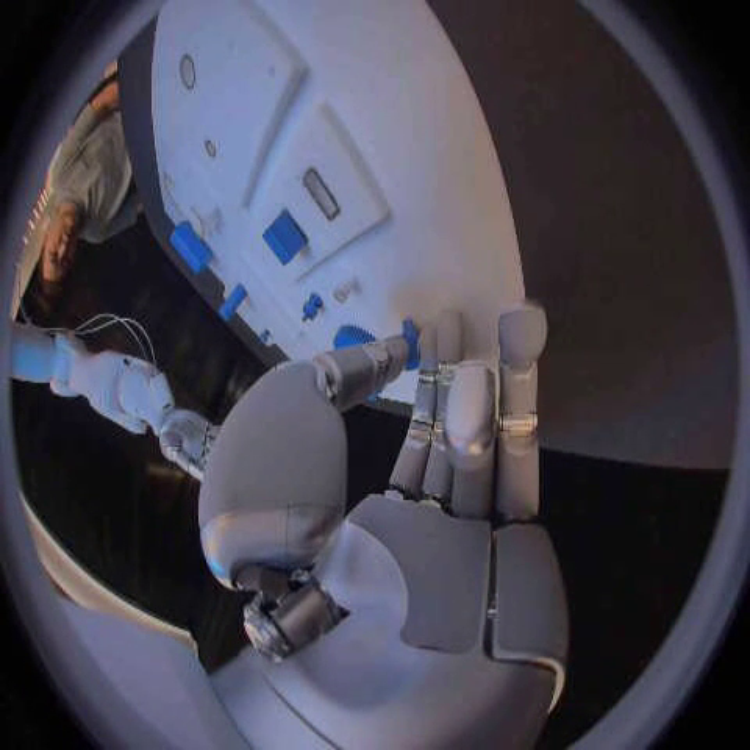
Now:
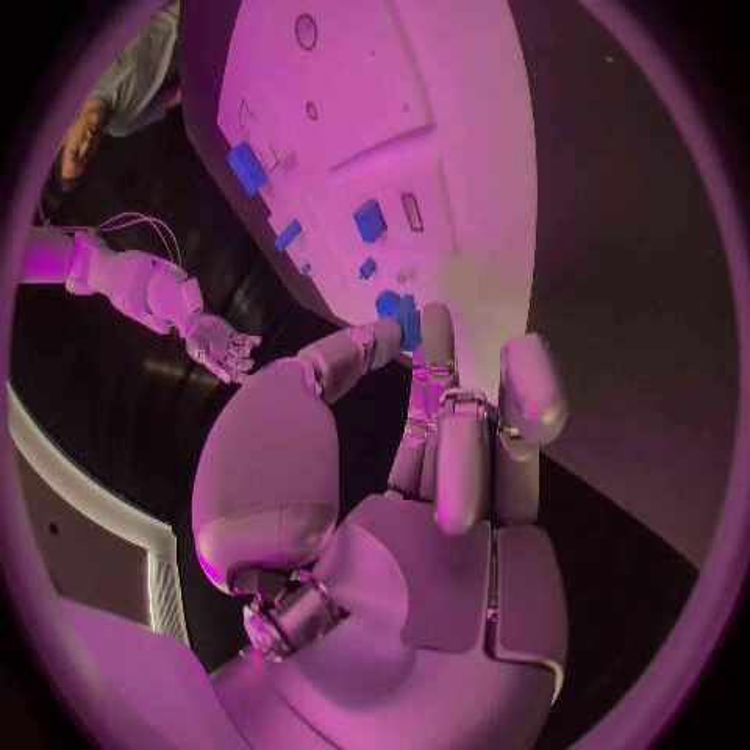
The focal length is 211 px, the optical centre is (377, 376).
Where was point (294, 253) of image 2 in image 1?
[251, 322]
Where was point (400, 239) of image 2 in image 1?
[324, 243]
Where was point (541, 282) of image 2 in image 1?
[517, 189]
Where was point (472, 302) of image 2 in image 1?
[436, 283]
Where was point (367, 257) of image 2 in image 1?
[310, 292]
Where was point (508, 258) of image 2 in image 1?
[458, 178]
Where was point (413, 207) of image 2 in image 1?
[318, 185]
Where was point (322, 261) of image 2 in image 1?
[276, 320]
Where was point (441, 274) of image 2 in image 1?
[385, 265]
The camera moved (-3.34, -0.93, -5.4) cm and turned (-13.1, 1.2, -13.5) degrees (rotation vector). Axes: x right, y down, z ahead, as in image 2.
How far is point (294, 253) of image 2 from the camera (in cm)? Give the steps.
Same point in image 1: (251, 322)
Lens distortion: too large to triangulate
Depth ≈ 31.6 cm
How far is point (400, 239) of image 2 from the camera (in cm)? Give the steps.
Same point in image 1: (324, 243)
Lens distortion: too large to triangulate
Depth ≈ 15.0 cm
